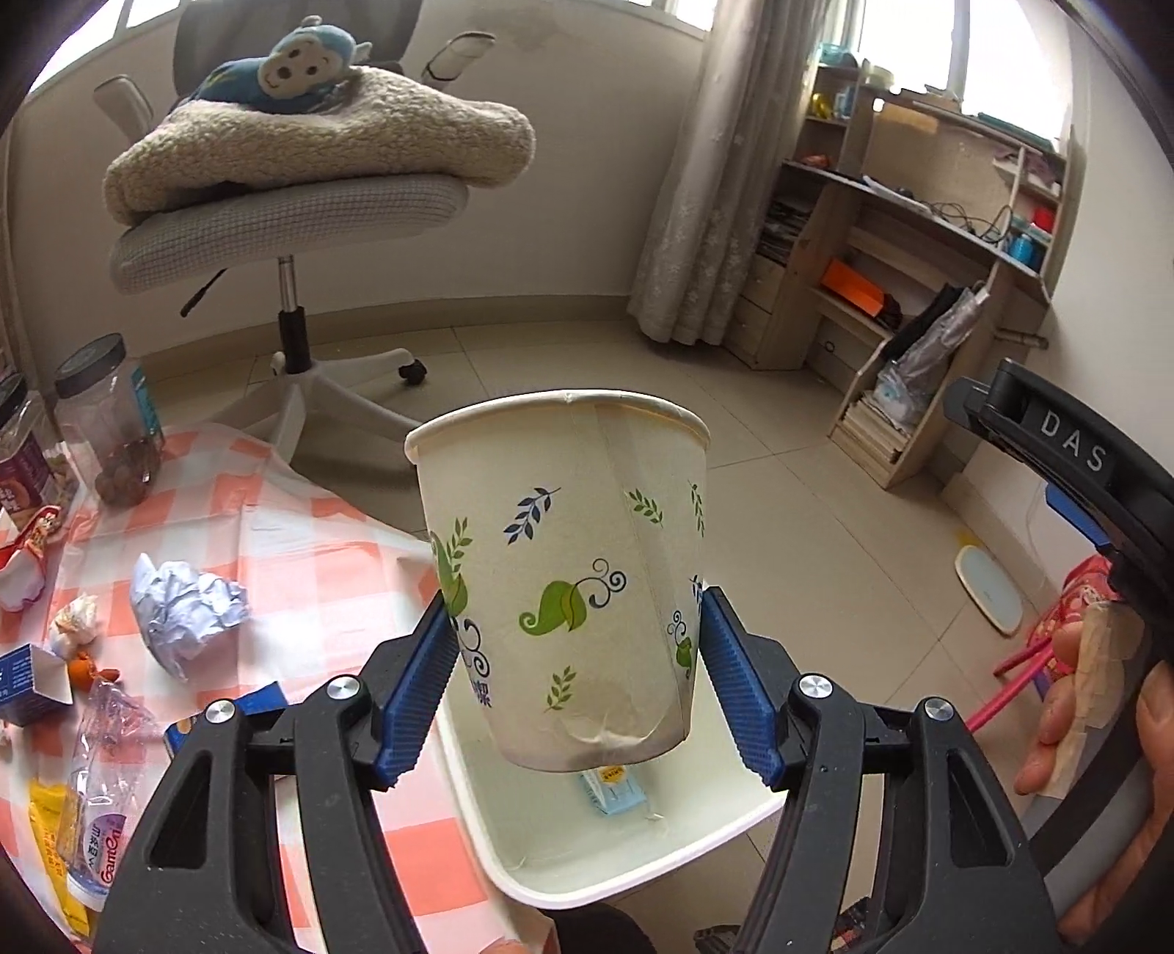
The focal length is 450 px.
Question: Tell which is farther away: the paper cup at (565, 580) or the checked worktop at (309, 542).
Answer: The checked worktop

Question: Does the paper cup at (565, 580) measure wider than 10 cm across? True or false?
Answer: False

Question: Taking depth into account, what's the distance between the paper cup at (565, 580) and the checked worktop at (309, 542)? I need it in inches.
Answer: 12.8 in

